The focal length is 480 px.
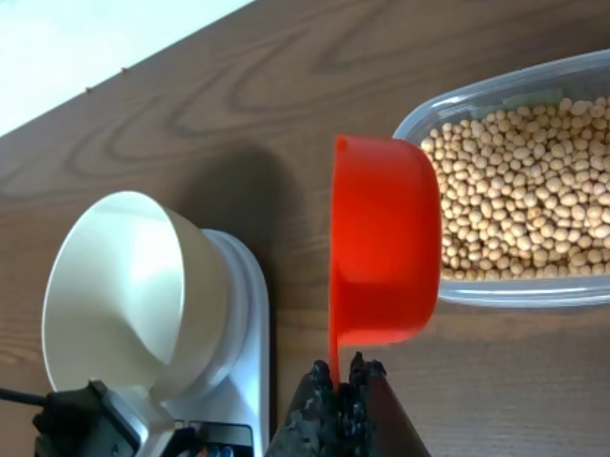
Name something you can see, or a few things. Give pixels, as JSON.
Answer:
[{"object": "scoop", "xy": [381, 240]}]

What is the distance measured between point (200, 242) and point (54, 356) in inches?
6.18

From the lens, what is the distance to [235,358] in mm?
369

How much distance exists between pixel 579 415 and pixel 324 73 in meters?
0.319

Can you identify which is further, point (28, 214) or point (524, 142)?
point (28, 214)

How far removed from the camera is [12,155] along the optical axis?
0.740 meters

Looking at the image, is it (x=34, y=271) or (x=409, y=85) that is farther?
(x=34, y=271)

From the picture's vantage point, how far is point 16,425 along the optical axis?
575 millimetres

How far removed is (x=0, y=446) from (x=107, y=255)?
0.356m

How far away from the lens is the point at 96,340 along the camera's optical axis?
40.8cm

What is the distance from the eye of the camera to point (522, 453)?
0.874ft

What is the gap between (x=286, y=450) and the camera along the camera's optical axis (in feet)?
0.222

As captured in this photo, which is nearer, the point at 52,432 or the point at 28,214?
the point at 52,432

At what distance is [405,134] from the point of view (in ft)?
0.892

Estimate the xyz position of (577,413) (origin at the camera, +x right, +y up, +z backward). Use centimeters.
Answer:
(15.3, -10.4, -25.5)

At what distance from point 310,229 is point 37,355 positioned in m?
0.408

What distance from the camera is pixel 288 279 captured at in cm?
39.0

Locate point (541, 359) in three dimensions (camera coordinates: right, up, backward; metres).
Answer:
(0.140, -0.078, -0.272)
